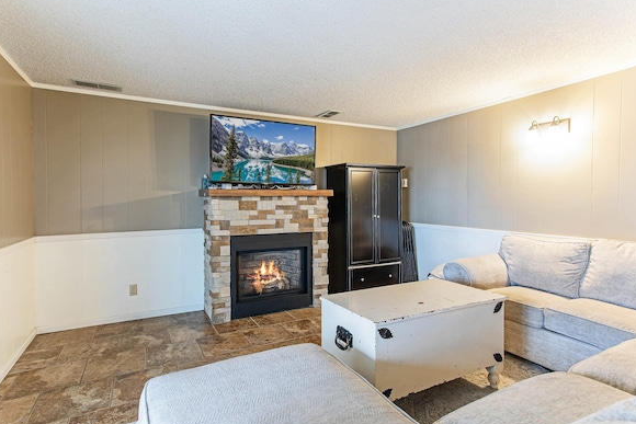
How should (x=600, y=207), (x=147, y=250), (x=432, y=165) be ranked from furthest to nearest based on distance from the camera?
(x=432, y=165) > (x=147, y=250) > (x=600, y=207)

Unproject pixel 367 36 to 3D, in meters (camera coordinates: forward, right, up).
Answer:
(2.36, 0.33, 1.18)

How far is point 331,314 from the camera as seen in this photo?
2.12 metres

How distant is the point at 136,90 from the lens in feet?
10.9

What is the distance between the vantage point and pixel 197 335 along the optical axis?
3.11m

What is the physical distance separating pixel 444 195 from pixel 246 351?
3107 millimetres

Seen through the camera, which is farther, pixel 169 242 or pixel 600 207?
pixel 169 242

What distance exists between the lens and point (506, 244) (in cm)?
335

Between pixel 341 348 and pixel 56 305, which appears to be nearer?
pixel 341 348

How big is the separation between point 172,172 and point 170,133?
425 mm

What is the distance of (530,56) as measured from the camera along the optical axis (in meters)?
2.71

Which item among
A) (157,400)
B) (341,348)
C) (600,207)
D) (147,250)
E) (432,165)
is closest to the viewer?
(157,400)

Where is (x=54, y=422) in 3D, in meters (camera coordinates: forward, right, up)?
(1.88, -1.47, -1.18)

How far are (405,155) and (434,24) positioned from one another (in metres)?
3.01

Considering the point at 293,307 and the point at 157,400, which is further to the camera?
the point at 293,307

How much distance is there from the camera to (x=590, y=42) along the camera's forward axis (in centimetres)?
247

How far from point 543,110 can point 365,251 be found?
236 cm

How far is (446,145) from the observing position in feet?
14.7

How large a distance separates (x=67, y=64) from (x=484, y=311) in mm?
3529

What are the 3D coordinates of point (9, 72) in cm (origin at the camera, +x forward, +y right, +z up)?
(259, -235, 106)

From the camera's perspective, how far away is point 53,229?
3.20 m

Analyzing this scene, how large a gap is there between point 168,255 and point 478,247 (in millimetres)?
3491

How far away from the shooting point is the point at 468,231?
4162 mm
